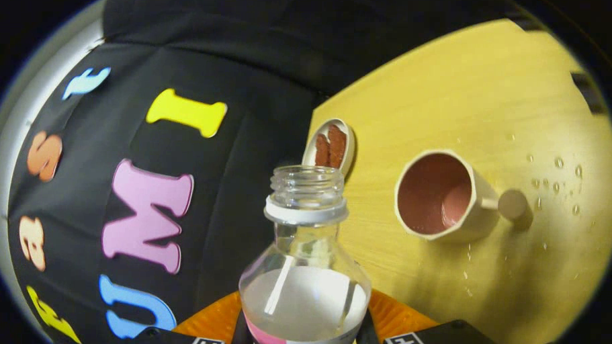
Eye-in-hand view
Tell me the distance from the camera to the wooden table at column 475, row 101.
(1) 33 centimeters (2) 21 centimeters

2

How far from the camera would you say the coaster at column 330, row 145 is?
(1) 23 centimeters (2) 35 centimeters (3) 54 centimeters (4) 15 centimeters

3

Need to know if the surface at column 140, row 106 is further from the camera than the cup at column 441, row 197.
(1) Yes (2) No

1

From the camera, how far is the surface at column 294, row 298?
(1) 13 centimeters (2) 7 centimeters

2

